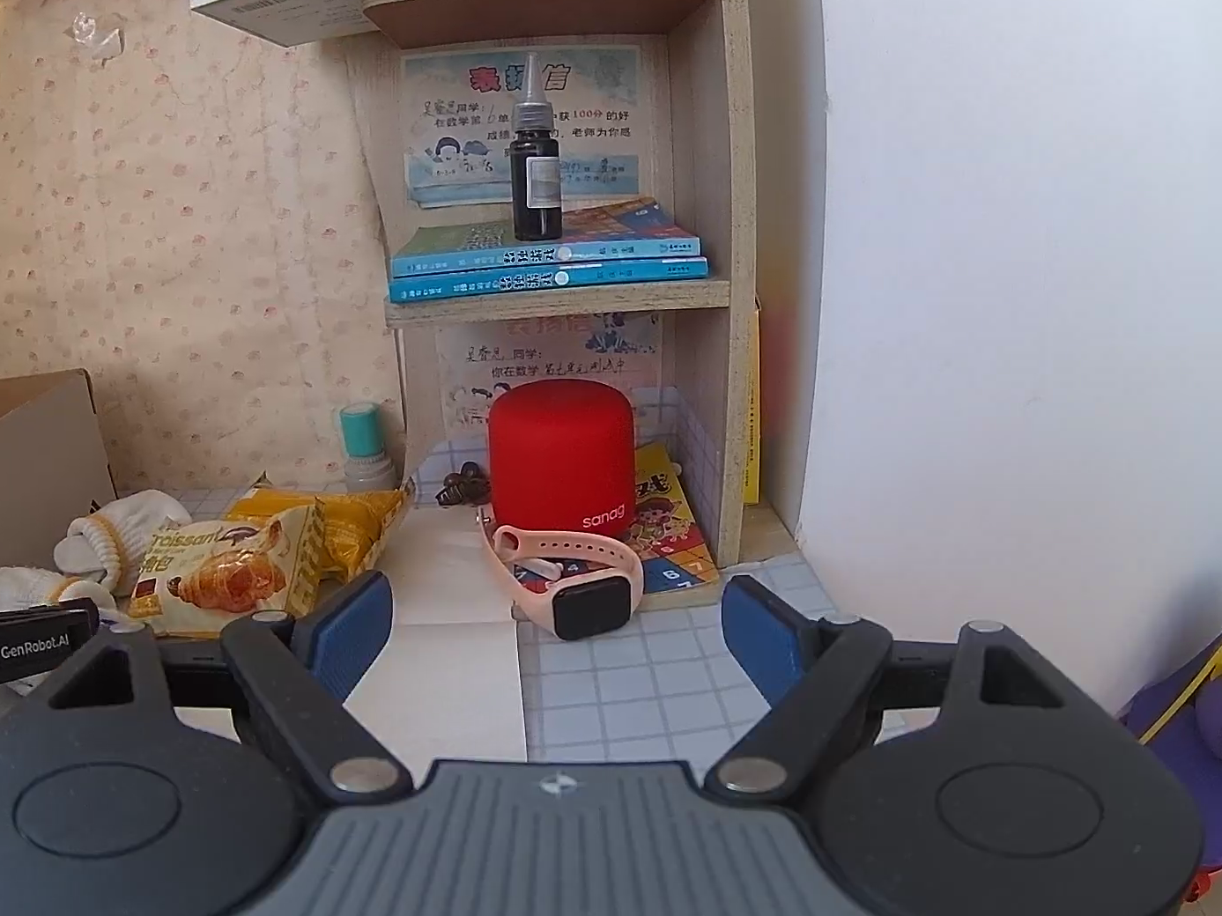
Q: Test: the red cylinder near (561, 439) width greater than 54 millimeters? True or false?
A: True.
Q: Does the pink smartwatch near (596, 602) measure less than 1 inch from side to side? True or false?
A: False.
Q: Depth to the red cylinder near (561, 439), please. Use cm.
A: 31.9
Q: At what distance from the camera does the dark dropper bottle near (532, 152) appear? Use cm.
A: 29.3
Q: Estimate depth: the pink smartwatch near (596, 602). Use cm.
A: 29.3
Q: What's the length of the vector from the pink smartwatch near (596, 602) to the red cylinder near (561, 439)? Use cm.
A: 8.0
